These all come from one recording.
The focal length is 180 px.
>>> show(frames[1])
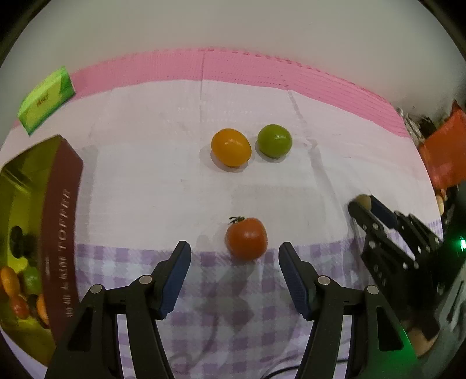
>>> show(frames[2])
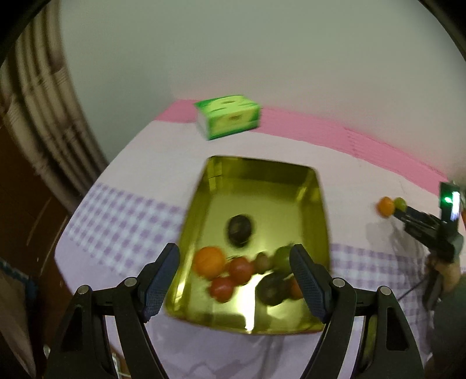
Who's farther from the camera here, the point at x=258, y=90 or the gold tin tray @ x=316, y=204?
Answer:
the point at x=258, y=90
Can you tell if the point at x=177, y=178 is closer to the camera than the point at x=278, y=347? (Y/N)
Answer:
N
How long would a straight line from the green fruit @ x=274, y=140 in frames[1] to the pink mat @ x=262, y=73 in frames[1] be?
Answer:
18.6 cm
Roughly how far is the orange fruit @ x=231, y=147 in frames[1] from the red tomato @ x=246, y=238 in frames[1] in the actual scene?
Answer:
7.8 cm
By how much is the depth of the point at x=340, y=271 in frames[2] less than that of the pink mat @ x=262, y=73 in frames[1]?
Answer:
5.1 cm
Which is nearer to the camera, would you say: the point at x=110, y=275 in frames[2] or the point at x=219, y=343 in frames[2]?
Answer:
the point at x=219, y=343 in frames[2]
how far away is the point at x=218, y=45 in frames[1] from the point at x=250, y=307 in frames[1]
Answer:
44.3 cm
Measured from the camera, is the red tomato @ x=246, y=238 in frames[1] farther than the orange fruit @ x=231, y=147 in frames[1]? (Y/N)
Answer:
N
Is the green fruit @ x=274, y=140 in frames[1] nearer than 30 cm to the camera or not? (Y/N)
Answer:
Y
